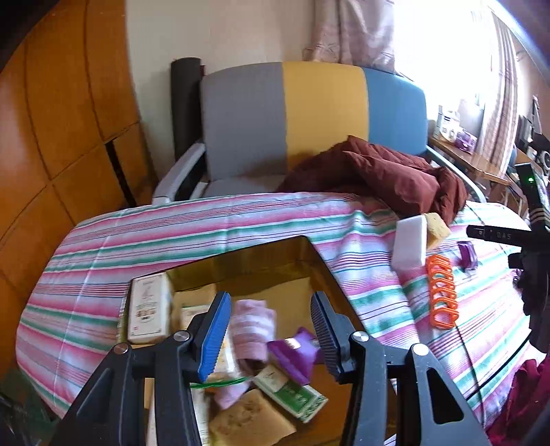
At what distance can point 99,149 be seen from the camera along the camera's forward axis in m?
0.690

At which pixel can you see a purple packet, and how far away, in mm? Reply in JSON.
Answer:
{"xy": [295, 353], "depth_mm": 178}

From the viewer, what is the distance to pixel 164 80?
2.838 ft

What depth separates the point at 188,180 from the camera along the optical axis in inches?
36.13

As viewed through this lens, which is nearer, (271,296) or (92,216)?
(271,296)

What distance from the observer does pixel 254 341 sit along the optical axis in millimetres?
189

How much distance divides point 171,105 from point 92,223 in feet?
2.525

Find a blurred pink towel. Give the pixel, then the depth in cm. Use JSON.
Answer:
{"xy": [251, 329], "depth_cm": 19.6}

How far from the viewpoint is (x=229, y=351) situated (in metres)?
0.173

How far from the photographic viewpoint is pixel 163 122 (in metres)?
1.044

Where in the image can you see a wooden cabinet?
(51, 120)

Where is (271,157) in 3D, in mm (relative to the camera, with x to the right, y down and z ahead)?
(11, -361, 917)

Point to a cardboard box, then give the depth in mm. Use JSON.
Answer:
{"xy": [240, 264], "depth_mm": 297}

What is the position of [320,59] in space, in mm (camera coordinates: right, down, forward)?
(261, -895, 753)

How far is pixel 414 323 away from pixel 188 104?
1172mm

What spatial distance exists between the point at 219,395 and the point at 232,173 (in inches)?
37.09

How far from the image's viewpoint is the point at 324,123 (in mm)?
816

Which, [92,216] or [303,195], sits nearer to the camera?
[303,195]

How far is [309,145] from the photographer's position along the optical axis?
87.4 cm

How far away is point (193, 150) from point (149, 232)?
577mm
